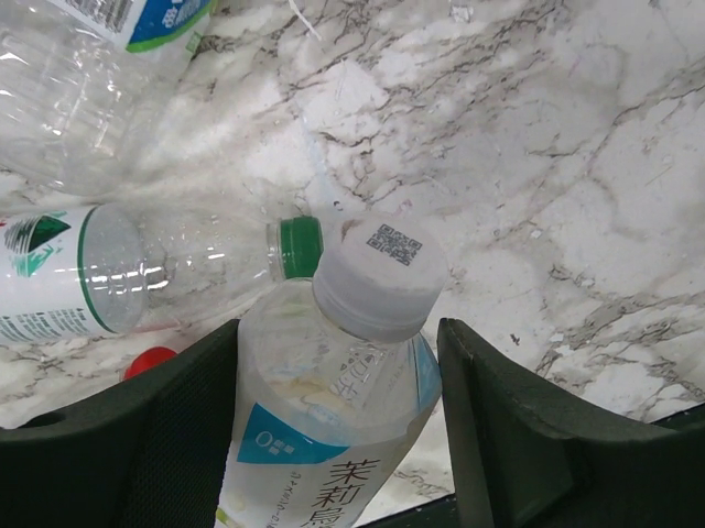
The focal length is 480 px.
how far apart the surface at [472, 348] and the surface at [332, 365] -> about 3 cm
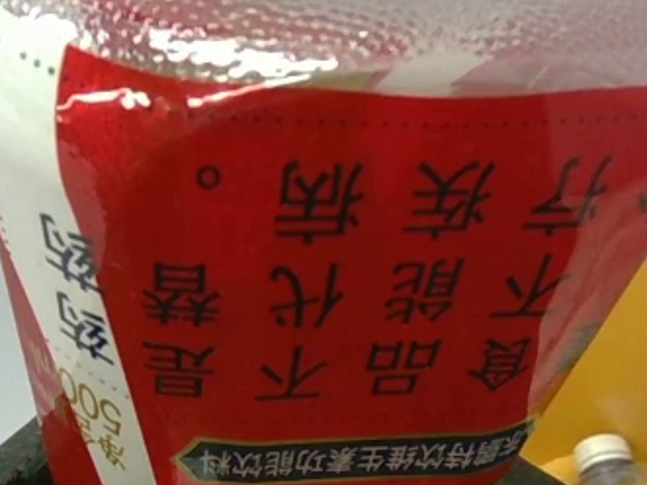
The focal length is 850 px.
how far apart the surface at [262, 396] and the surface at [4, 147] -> about 3 cm
